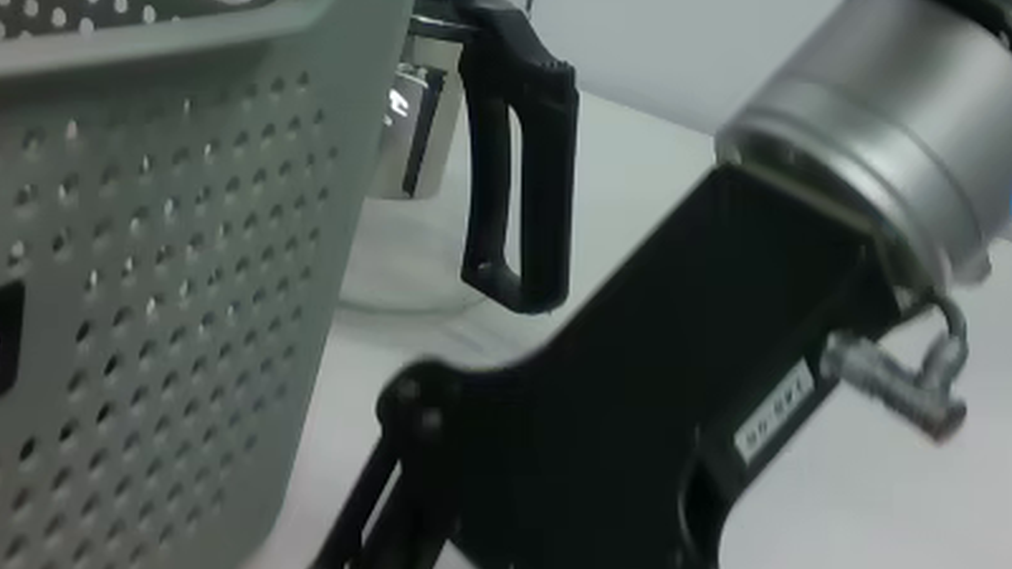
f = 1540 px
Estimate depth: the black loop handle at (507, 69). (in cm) I'd say 54.0 centimetres.
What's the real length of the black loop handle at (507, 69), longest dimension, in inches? 4.3 inches or so.
